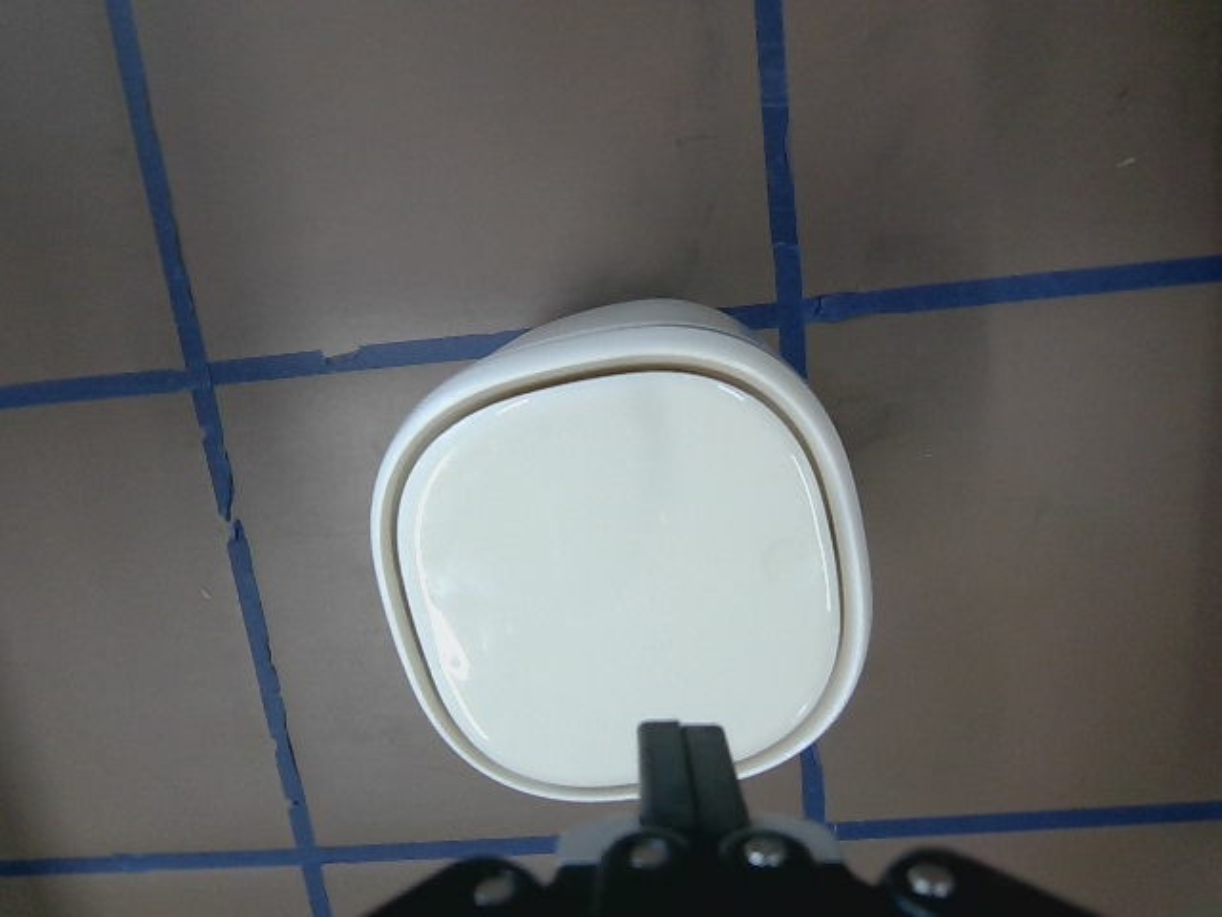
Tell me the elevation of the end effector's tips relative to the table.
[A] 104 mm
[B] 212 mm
B
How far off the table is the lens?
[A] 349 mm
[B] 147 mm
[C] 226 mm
A
